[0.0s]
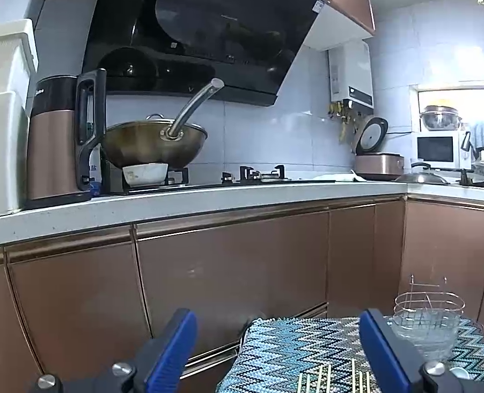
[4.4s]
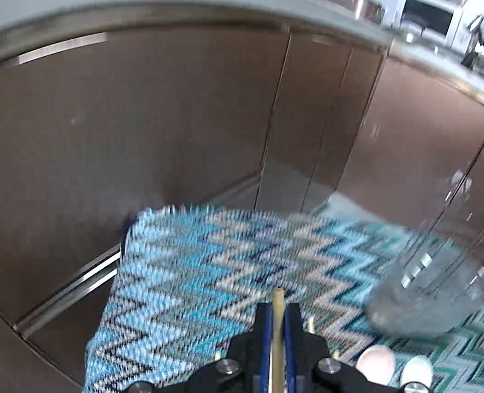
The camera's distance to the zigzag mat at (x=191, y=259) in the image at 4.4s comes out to 35 cm.
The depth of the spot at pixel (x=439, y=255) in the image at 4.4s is 23 cm.
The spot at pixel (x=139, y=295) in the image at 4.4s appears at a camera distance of 30 cm.
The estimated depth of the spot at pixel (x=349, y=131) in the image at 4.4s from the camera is 94 cm.
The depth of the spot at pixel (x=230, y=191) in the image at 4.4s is 56 cm.
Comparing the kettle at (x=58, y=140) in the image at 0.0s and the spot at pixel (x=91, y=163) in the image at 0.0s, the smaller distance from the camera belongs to the kettle at (x=58, y=140) in the image at 0.0s.
